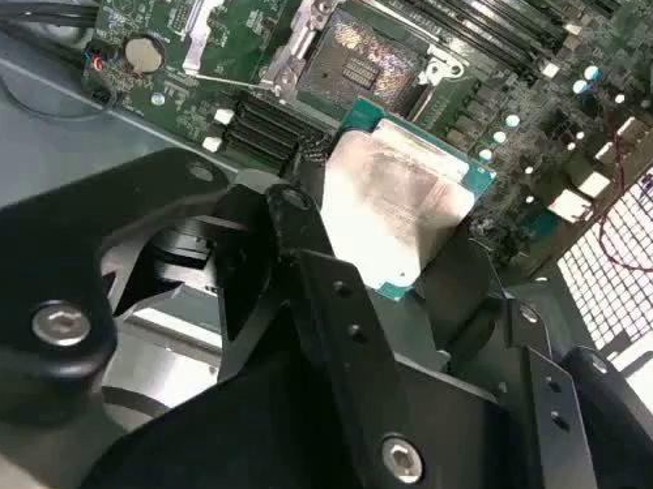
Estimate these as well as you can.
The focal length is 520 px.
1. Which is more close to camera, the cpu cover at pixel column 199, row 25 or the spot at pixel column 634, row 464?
The spot at pixel column 634, row 464.
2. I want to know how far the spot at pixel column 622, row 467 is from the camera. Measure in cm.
Roughly 9.2 centimeters.
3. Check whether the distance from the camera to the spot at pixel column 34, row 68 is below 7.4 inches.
Nope.
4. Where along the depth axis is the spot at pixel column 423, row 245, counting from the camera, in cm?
Roughly 14.3 centimeters.
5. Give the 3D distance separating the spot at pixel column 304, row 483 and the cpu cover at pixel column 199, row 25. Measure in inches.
Roughly 9.0 inches.
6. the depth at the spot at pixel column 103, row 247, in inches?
Roughly 3.1 inches.
